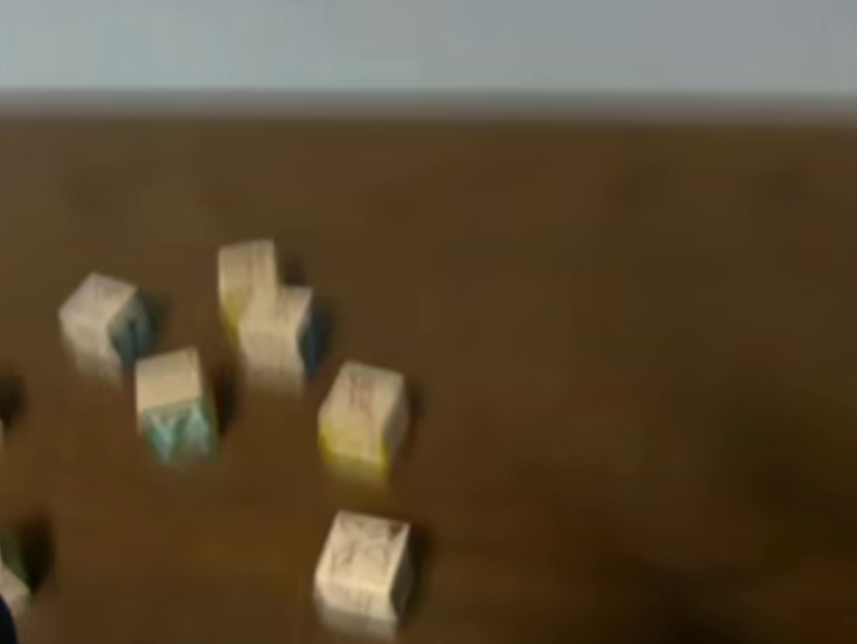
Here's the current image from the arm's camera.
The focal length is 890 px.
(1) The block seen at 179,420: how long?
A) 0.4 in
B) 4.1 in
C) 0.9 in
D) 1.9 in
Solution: D
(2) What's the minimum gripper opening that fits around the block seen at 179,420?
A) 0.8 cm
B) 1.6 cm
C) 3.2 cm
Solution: C
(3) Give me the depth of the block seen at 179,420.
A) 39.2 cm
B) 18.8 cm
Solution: A
